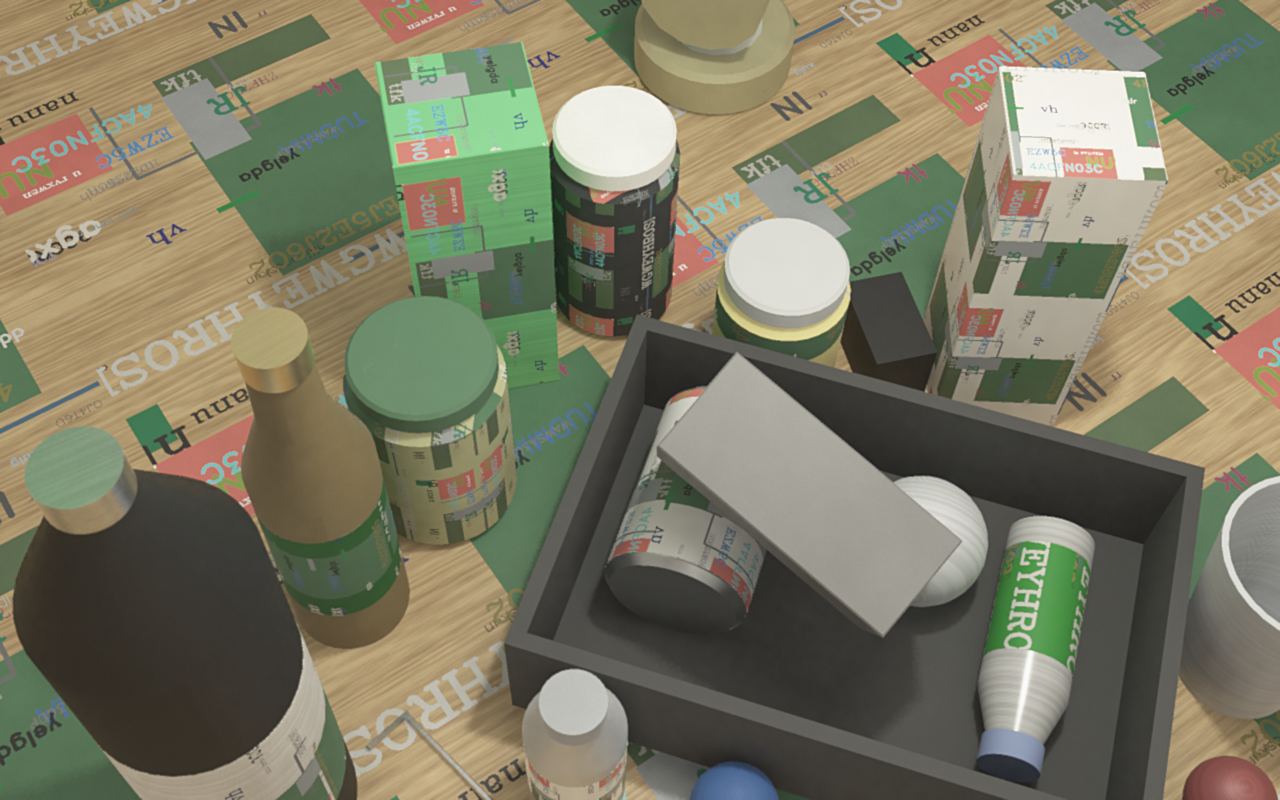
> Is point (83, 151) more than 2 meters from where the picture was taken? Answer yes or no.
no
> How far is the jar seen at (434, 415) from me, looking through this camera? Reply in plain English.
That's 0.693 meters.
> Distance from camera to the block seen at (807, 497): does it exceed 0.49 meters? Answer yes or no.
yes
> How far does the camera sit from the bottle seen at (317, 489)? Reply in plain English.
0.638 meters, roughly.
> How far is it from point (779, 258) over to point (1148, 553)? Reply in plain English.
That's roughly 0.249 meters.
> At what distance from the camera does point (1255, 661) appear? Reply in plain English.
Maybe 0.686 meters.
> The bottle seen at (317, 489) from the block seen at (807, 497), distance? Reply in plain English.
0.214 meters or so.
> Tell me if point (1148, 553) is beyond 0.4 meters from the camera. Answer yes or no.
yes
